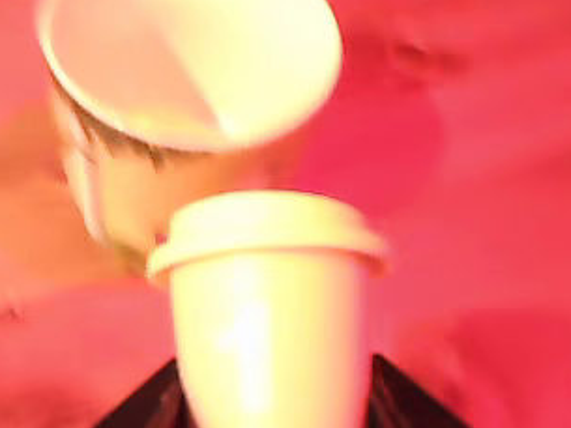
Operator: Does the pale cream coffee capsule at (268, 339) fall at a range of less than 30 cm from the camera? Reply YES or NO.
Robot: YES
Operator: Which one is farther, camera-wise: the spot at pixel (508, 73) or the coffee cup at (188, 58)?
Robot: the spot at pixel (508, 73)
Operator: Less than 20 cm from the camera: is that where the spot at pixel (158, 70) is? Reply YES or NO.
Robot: NO
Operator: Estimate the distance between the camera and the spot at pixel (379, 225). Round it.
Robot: ~30 cm
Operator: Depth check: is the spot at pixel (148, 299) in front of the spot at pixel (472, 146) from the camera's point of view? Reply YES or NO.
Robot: YES
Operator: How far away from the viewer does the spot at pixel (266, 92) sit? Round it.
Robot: ~26 cm
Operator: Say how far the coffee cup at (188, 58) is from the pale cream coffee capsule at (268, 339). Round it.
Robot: ~18 cm
